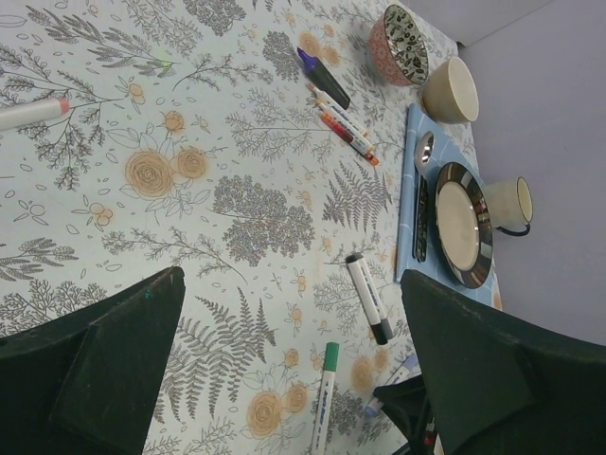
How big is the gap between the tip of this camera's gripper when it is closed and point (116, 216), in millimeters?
190

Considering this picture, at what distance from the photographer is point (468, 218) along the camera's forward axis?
689mm

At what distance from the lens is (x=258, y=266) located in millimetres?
364

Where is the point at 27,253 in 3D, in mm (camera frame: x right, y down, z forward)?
(-175, 15, 239)

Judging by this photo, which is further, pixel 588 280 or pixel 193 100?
pixel 588 280

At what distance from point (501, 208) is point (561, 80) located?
0.296 meters

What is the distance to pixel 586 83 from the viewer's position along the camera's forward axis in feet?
2.322

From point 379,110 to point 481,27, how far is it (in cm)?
45.8

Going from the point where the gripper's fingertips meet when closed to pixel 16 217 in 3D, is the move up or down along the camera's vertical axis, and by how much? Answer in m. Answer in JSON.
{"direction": "up", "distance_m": 0.027}

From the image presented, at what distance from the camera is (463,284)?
59.9 cm

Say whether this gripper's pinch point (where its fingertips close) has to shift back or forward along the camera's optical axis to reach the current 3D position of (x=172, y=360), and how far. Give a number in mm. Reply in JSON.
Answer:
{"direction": "forward", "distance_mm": 143}

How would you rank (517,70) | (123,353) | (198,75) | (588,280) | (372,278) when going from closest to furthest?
(123,353) → (198,75) → (372,278) → (588,280) → (517,70)

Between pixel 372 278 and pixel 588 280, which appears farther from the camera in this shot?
pixel 588 280

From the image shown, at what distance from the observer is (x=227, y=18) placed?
0.385 metres

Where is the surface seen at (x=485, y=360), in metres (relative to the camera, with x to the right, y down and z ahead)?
(0.044, 0.030, 0.085)

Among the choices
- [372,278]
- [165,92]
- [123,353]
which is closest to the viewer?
[123,353]

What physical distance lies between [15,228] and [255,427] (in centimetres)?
24.9

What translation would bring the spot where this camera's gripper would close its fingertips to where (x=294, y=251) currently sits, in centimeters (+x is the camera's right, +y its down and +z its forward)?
(0.0, 0.4, 24.9)

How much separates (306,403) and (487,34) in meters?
0.878

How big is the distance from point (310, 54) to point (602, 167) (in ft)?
2.005

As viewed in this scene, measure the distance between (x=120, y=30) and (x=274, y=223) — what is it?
0.708 feet

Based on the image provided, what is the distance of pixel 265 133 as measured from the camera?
39.7 centimetres

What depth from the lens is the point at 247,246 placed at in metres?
0.359

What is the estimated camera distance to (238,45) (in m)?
0.390

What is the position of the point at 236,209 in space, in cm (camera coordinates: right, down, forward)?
(-5.7, -2.0, 35.6)

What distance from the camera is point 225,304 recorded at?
33.2 centimetres
